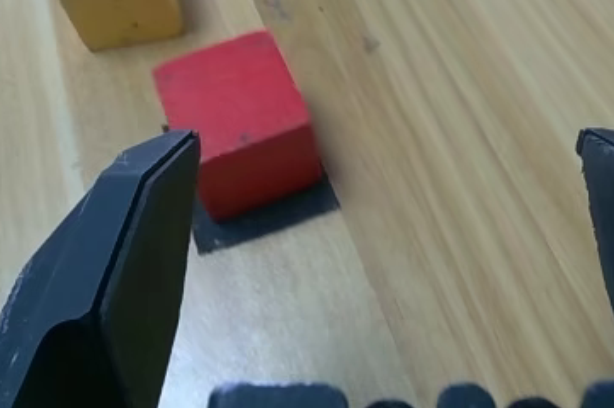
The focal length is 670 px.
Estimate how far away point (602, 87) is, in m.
0.234
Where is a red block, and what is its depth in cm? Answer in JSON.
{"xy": [232, 90], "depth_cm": 19.5}
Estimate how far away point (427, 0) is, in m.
0.260
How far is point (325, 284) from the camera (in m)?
0.204
